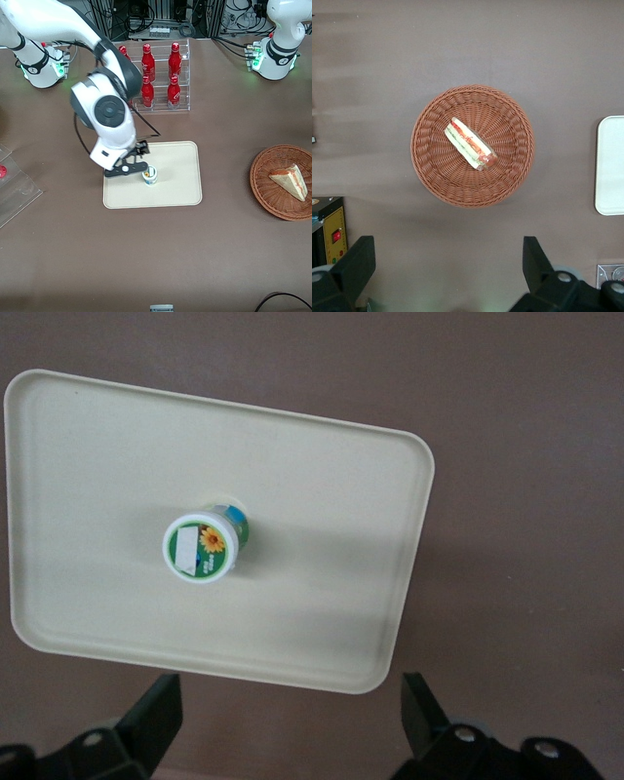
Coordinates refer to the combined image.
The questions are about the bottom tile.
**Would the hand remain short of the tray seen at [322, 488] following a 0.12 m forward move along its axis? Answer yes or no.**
Yes

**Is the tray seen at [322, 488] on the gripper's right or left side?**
Right

